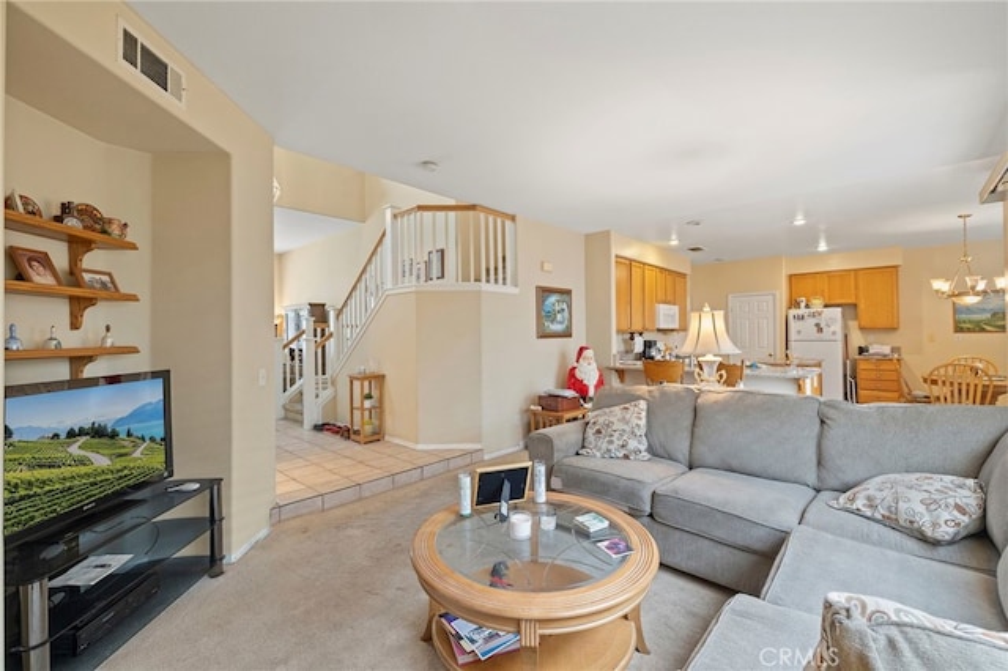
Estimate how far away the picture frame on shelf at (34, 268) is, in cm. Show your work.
Endpoints: (8, 247), (61, 284)
Physical span: about 27.7 cm
Span in the image = sqrt((61 - 8)^2 + (284 - 247)^2) = 65 px
Focal length: about 450 px
Depth = focal length * physical span / span in the image = 450 * 27.7 / 65 = 191.8 cm
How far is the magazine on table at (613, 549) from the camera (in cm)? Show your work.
Endpoints: (595, 543), (632, 551)
Physical span: about 14.9 cm
Span in the image = sqrt((632 - 595)^2 + (551 - 543)^2) = 38 px
Depth = focal length * physical span / span in the image = 450 * 14.9 / 38 = 176.4 cm
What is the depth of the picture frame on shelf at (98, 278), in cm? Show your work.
Endpoints: (81, 278), (117, 283)
Physical span: about 18.1 cm
Span in the image = sqrt((117 - 81)^2 + (283 - 278)^2) = 36 px
Depth = focal length * physical span / span in the image = 450 * 18.1 / 36 = 226.3 cm
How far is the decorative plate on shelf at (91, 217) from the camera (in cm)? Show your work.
Endpoints: (75, 216), (105, 216)
Physical span: about 14.1 cm
Span in the image = 105 - 75 = 30 px
Depth = focal length * physical span / span in the image = 450 * 14.1 / 30 = 211.5 cm
